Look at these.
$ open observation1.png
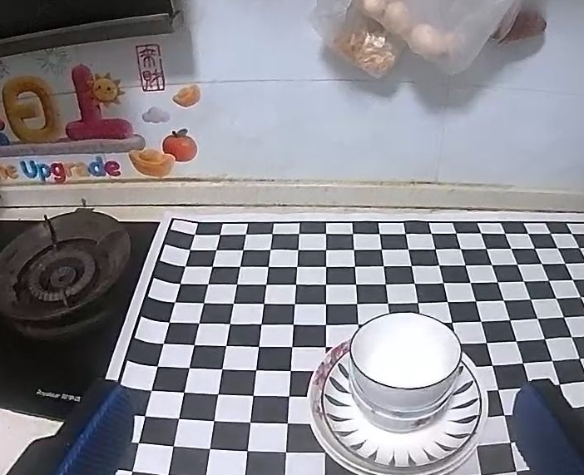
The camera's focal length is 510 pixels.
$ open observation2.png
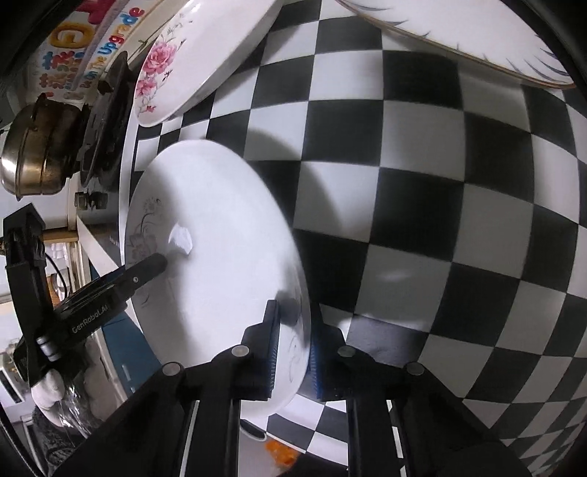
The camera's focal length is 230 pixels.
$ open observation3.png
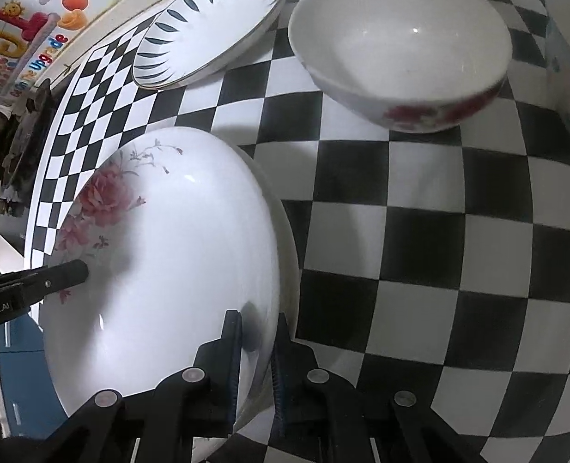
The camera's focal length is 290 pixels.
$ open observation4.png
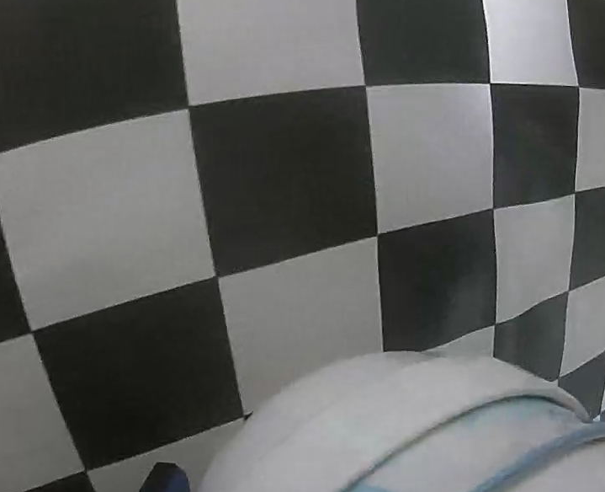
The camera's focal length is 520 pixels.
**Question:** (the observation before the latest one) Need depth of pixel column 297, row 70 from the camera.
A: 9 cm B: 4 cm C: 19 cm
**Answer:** C

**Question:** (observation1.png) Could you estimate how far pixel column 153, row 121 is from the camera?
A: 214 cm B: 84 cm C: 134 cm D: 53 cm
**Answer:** B

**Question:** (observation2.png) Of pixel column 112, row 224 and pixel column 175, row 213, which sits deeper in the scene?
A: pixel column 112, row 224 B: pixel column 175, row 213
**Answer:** A

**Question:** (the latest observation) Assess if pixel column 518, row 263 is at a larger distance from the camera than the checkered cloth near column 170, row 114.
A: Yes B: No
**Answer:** A

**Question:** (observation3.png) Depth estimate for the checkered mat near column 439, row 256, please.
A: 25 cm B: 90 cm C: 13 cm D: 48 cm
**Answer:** C

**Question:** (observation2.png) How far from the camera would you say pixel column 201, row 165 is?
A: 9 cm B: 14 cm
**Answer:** B

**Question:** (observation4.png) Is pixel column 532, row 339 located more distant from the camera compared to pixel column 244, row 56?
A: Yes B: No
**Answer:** A

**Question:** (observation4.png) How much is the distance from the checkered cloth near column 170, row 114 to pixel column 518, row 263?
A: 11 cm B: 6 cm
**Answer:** A

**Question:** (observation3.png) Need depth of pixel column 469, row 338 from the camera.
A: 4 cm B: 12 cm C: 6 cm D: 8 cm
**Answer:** B

